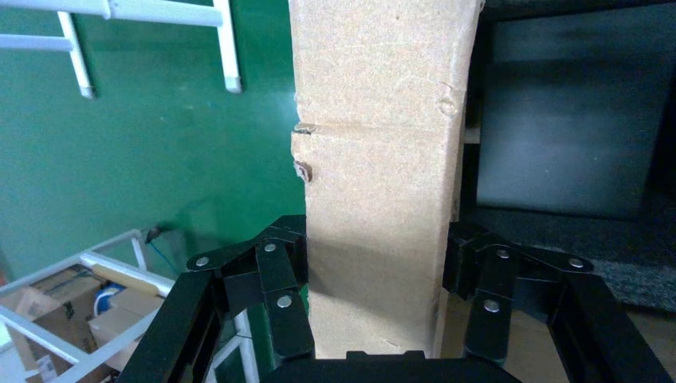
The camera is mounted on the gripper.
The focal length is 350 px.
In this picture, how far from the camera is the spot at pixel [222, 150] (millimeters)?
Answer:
About 1686 millimeters
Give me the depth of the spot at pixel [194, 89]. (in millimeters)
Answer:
About 1602 millimeters
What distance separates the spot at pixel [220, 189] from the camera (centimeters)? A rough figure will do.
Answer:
About 181 centimeters
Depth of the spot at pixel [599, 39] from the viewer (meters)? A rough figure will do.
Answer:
About 0.34 meters
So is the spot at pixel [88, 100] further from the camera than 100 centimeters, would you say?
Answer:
Yep
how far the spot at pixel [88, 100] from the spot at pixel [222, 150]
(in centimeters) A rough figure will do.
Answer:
About 102 centimeters
